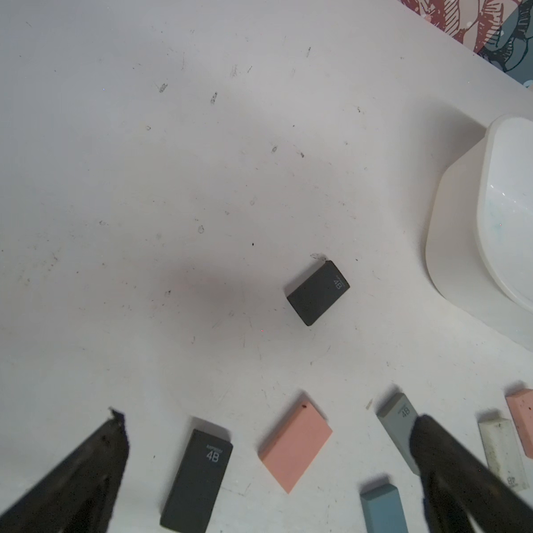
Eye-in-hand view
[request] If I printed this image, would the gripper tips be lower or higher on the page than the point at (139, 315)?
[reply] Lower
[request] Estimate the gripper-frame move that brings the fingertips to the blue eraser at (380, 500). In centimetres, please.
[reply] 7.4 to the right, 12.8 down, 4.4 forward
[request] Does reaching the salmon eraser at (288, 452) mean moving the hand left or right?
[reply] right
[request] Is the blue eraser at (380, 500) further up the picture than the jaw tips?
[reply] No
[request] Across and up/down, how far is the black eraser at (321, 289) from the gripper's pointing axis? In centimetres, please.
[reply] 4.2 to the right, 2.9 down
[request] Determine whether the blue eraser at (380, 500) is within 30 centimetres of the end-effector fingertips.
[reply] Yes
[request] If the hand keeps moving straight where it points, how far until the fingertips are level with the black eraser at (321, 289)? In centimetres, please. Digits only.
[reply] 12.5
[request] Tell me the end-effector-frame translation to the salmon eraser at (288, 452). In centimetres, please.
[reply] 1.5 to the right, 9.4 down, 5.2 forward
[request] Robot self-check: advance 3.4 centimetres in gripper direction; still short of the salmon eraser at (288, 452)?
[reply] Yes
